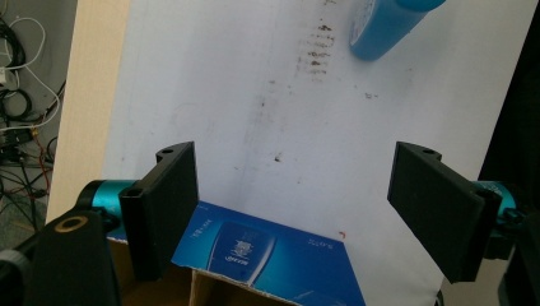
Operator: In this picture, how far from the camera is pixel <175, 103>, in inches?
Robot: 15.0
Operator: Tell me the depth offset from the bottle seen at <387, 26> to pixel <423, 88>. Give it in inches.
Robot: 4.4
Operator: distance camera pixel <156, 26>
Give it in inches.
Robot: 14.7
